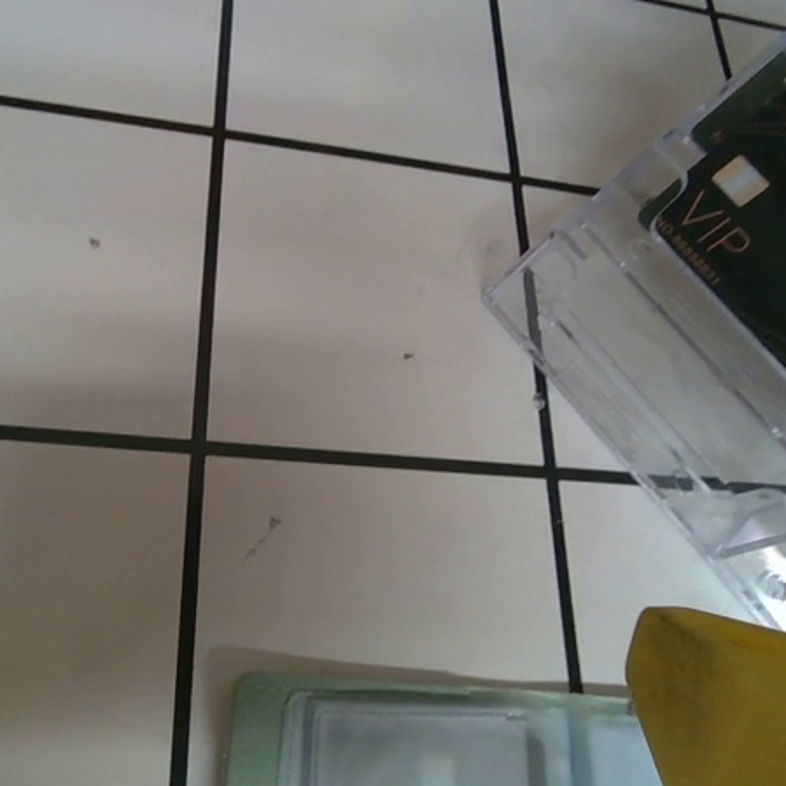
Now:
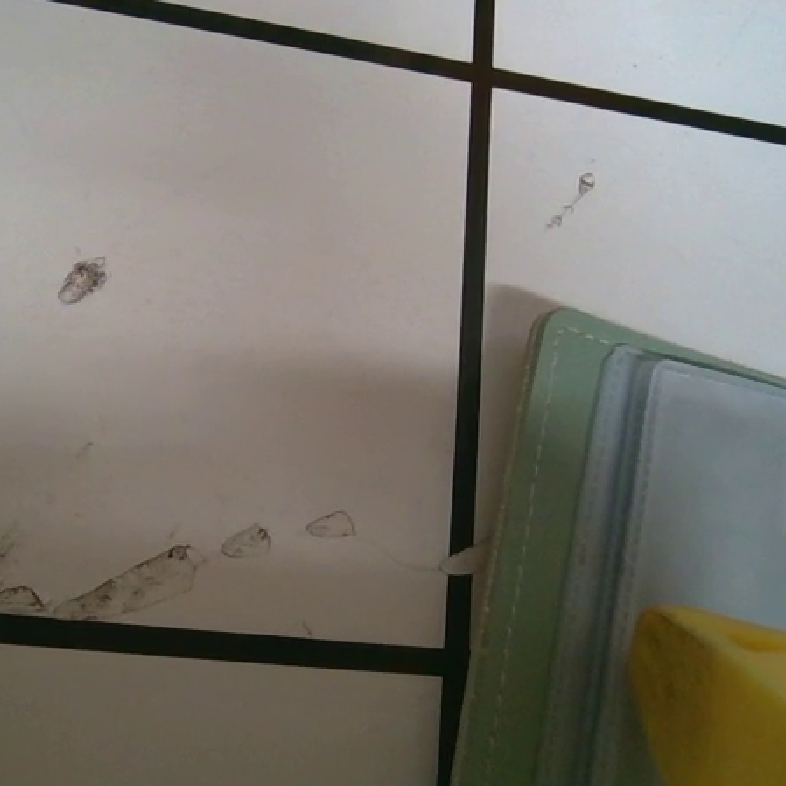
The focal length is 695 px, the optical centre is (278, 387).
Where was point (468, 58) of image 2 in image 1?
[188, 434]
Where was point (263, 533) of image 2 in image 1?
out of view
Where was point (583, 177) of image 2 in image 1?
[273, 516]
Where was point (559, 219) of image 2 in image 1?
[254, 551]
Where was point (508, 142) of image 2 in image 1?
[217, 497]
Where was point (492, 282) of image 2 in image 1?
[203, 606]
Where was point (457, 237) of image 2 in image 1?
[177, 574]
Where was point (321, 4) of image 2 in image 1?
[80, 409]
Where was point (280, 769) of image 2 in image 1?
out of view
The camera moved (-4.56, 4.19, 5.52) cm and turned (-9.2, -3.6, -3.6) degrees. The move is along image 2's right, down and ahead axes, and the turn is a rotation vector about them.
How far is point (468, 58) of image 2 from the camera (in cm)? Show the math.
Match in image 1: (188, 434)
Lens distortion: small
Corrected for the turn = (188, 434) rotated by (9.2, 3.6, 3.6) degrees = (233, 318)
Parallax in y = 318 - 58 = 260 px
Pixels from centre = 318 - 387 = -69 px
Depth = (focal length × move down - pixels from centre × move ahead) / parallax = (695 × 4.19 - (-69) × 5.52) / 260 = (2912.05 - (-380.88)) / 260 = 3292.93 / 260 = 12.7 cm
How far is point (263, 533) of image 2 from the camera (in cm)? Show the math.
Match in image 1: out of view, so can't triangulate
Depth ≈ 10.3 cm
